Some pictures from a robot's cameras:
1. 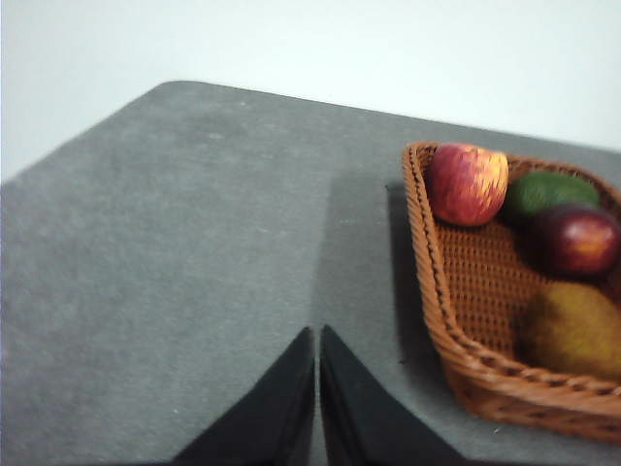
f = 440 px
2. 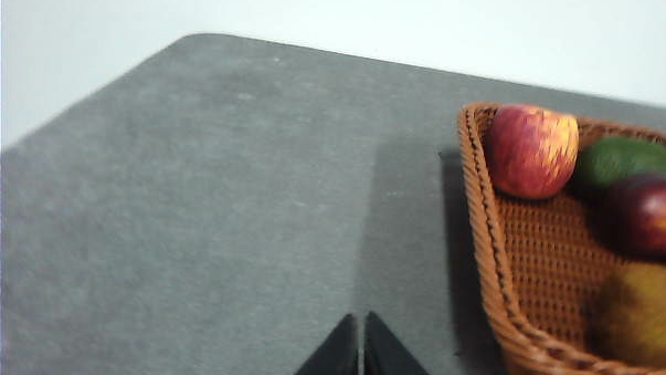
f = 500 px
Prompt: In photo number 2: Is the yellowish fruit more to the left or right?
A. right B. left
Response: A. right

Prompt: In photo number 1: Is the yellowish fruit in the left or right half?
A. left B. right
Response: B. right

